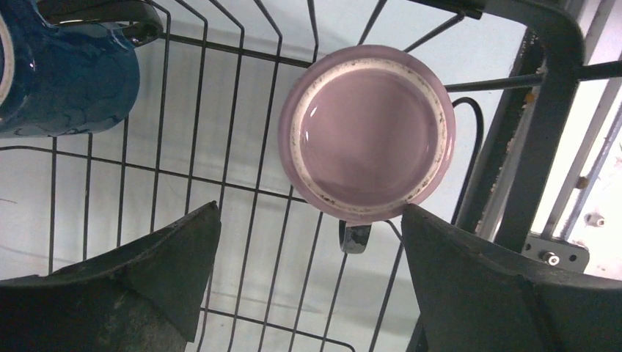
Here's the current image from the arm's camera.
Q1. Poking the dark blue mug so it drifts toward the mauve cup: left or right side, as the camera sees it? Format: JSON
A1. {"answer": "left"}

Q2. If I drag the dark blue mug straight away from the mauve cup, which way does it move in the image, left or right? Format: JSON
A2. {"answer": "left"}

